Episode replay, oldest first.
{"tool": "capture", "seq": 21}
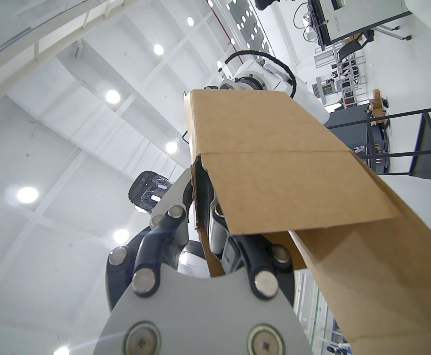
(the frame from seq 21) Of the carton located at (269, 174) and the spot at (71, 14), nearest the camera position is the carton located at (269, 174).
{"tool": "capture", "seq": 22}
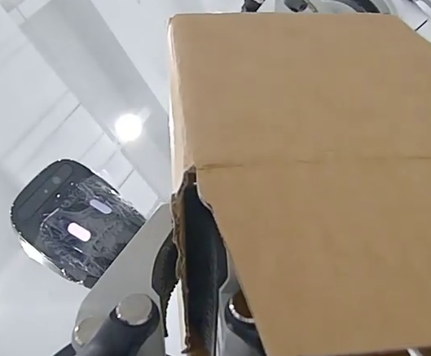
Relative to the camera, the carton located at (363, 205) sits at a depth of 0.09 m.
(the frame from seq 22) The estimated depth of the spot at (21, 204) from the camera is 0.55 m.
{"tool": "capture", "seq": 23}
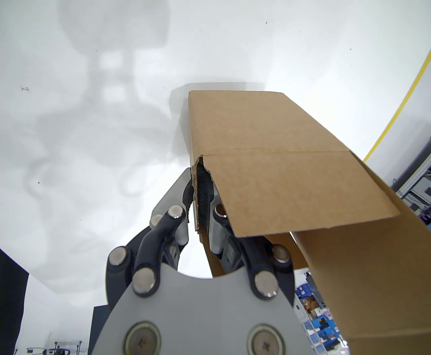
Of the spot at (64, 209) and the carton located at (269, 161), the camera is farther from the spot at (64, 209).
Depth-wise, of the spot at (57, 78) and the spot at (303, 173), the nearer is the spot at (303, 173).
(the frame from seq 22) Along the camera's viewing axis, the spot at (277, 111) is 0.11 m out.
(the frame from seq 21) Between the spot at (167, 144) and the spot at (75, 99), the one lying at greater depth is the spot at (167, 144).
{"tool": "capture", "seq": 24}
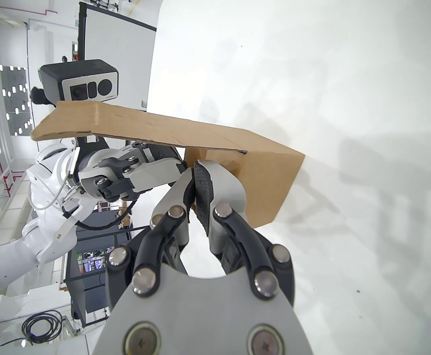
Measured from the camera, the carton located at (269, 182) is 0.14 m away.
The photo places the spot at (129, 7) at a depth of 3.08 m.
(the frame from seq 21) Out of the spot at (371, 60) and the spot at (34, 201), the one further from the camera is the spot at (371, 60).
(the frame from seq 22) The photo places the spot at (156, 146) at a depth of 4.00 m.
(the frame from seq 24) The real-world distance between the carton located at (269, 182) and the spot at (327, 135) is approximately 0.06 m.
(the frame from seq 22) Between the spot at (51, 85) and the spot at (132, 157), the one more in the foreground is the spot at (51, 85).
